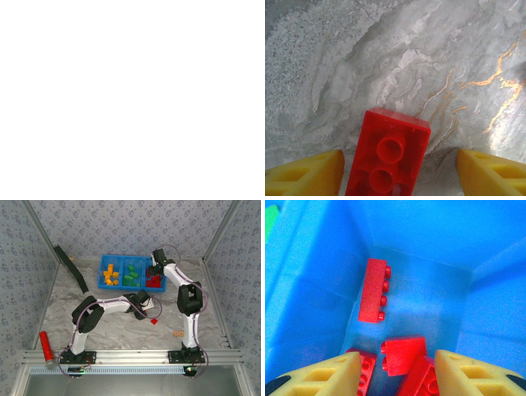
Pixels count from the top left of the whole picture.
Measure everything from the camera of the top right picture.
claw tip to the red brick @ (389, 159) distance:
1.9 centimeters
